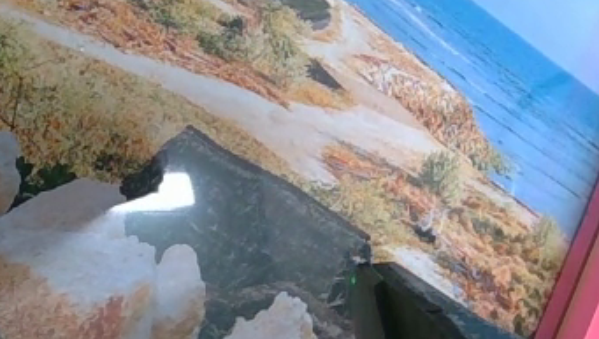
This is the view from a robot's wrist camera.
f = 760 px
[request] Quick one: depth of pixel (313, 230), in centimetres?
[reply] 20.2cm
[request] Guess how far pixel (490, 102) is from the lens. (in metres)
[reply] 0.235m
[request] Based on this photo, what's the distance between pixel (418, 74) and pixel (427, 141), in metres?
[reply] 0.020m
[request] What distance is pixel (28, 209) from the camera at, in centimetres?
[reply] 15.2cm
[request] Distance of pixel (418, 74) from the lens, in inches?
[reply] 8.4in
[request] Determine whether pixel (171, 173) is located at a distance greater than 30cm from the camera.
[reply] No
